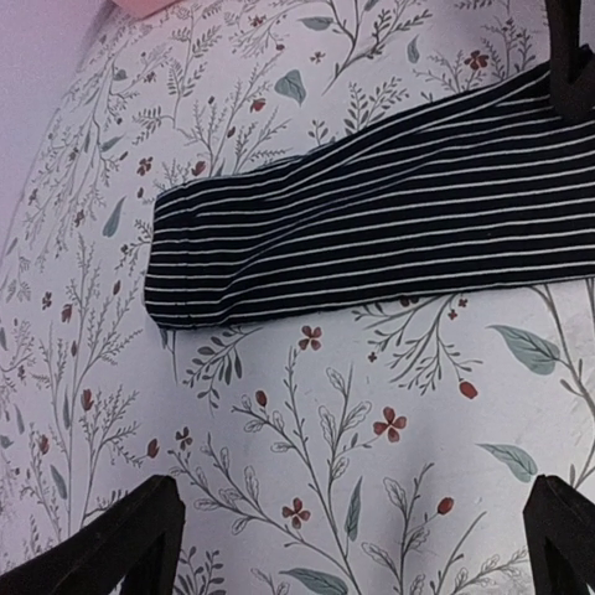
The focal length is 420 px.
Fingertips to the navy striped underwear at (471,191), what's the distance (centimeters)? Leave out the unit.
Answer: 13.5
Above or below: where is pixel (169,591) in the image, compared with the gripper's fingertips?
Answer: below
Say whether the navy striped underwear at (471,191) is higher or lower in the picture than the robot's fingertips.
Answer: higher
